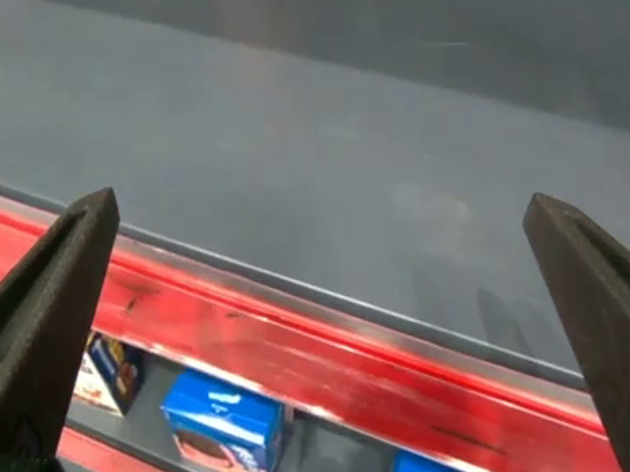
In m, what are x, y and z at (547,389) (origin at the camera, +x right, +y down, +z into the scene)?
(0.069, 0.046, 0.162)

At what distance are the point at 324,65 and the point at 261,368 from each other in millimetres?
154

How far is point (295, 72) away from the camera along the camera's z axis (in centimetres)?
26.0

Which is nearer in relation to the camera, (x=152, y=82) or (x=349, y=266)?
(x=349, y=266)

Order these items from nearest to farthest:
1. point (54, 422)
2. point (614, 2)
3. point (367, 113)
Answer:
point (54, 422), point (367, 113), point (614, 2)

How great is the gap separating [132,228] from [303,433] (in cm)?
37.7

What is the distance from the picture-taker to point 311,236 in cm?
19.2

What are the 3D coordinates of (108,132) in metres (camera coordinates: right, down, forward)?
(-0.091, -0.046, 0.228)

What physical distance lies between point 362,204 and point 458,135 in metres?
0.059

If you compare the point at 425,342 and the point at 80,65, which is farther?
the point at 80,65

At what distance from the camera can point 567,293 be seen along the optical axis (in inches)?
4.31

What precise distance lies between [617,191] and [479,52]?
103 mm

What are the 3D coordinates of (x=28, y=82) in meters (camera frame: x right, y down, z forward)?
(-0.141, -0.075, 0.250)

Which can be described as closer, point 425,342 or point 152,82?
point 425,342

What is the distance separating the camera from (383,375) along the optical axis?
0.573 ft

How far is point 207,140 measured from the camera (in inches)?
8.89

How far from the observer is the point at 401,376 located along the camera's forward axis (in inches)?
6.80

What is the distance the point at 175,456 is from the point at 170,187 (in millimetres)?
394

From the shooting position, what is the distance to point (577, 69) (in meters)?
0.257

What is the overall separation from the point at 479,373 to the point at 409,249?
1.87 inches

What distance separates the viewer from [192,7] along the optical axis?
0.990 feet

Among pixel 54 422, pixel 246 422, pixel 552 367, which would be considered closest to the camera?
pixel 54 422

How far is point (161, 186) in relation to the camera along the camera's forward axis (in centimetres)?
20.6
